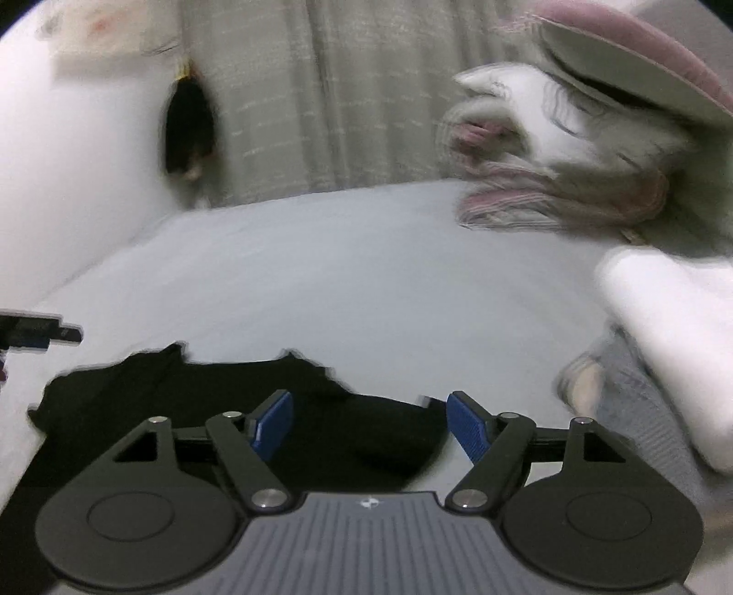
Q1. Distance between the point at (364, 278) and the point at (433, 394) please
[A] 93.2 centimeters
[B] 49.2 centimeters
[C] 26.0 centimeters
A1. C

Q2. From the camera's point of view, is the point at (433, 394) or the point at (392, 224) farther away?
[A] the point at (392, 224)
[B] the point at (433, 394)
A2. A

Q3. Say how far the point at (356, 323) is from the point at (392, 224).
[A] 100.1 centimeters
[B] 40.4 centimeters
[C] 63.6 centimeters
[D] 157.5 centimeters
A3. B

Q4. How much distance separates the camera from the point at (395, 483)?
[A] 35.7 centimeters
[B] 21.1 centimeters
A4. B

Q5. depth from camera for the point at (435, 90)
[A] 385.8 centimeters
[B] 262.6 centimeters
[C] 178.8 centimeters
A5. C

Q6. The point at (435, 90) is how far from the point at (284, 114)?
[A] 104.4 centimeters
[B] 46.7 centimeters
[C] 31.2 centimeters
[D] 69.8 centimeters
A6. A

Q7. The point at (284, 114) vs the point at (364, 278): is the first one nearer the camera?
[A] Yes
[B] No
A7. B

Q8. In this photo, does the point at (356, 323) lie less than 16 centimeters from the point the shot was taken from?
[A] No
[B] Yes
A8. A

